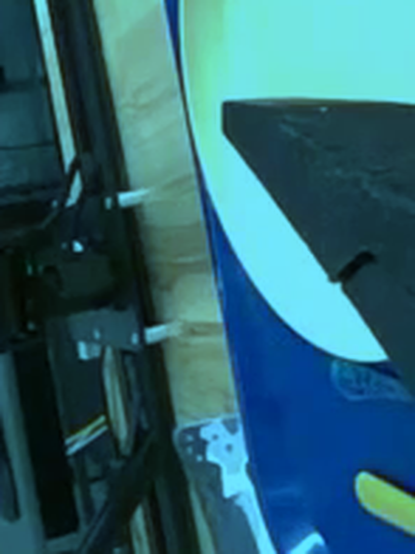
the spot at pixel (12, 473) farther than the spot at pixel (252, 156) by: 39.6 inches
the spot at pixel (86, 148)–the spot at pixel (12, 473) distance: 18.1 inches
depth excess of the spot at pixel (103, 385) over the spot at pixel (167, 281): 7.3 inches
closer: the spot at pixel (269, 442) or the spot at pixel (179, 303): the spot at pixel (269, 442)
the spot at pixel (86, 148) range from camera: 31.4 inches
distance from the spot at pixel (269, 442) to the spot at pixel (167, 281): 7.1 inches
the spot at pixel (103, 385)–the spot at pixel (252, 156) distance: 32.0 inches
